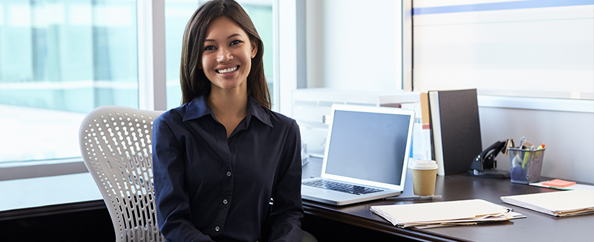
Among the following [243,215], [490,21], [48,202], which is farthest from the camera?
[490,21]

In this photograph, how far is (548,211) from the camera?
122 centimetres

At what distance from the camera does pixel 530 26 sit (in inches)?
66.9

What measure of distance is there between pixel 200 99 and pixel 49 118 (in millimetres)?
937

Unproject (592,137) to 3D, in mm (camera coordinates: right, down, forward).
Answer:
(923, 51, 1580)

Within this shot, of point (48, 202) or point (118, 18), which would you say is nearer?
point (48, 202)

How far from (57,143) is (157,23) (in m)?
0.60

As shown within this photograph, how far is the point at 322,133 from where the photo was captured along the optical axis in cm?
214

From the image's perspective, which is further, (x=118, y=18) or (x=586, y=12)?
(x=118, y=18)

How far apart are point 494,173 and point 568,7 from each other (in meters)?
0.58

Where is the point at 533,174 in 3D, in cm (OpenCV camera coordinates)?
(72, 16, 155)

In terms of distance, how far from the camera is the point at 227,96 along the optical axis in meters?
1.30

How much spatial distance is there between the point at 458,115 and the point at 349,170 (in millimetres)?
449

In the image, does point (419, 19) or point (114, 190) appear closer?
point (114, 190)

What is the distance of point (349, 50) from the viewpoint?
2.33m

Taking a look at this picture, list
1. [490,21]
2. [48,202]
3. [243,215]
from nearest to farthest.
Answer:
[243,215]
[48,202]
[490,21]

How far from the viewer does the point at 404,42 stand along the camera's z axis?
2.05 meters

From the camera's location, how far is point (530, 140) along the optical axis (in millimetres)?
1717

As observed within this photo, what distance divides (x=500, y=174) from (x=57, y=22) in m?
1.65

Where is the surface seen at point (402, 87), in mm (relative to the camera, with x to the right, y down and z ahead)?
(432, -139, 2080)

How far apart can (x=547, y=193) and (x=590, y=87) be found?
1.38ft

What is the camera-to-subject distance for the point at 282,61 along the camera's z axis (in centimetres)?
251

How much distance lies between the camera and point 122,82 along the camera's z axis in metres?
2.04
